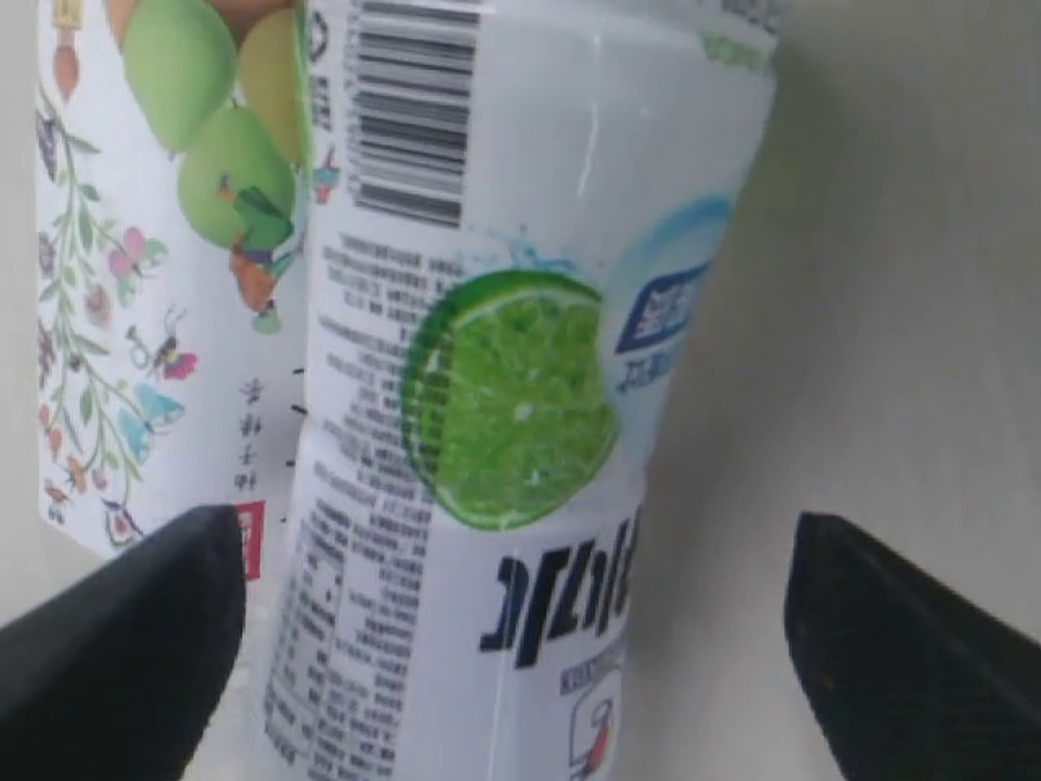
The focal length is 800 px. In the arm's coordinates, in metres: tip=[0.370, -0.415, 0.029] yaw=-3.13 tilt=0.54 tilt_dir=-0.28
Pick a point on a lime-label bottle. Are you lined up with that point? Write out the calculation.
Lime-label bottle: at (522, 405)
Where the gripper would land: (528, 567)
Gap right in the picture ≈ 0.003 m
Gap up in the picture ≈ 0.027 m
Picture right, in the arm's axes = (cos(yaw), sin(yaw)) = (cos(-3.13), sin(-3.13)) = (-1.000, -0.012)
Picture up, in the arm's axes = (-sin(yaw), cos(yaw)) = (0.012, -1.000)
Move = gap right × picture right + gap up × picture up = 0.003 × (-1.000, -0.012) + 0.027 × (0.012, -1.000) = (-0.003, -0.027) m
Target = tip + move = (0.370, -0.415) + (-0.003, -0.027) = (0.367, -0.442) m
Distance to move = √((-0.003)² + (-0.027)²) = 0.027 m
Lined up (within 0.02 m)? 0.027 ≥ 0.02, so no
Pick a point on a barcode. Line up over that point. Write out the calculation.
Barcode: at (405, 114)
Where the gripper would land: (528, 567)
Gap right in the picture ≈ -0.007 m
Gap up in the picture ≈ 0.063 m
Picture right, in the arm's axes = (cos(yaw), sin(yaw)) = (cos(-3.13), sin(-3.13)) = (-1.000, -0.012)
Picture up, in the arm's axes = (-sin(yaw), cos(yaw)) = (0.012, -1.000)
Move = gap right × picture right + gap up × picture up = -0.007 × (-1.000, -0.012) + 0.063 × (0.012, -1.000) = (0.008, -0.063) m
Target = tip + move = (0.370, -0.415) + (0.008, -0.063) = (0.378, -0.478) m
Distance to move = √(0.008² + (-0.063)²) = 0.064 m
Lined up to begin with (within 0.02 m)? 0.064 ≥ 0.02, so no
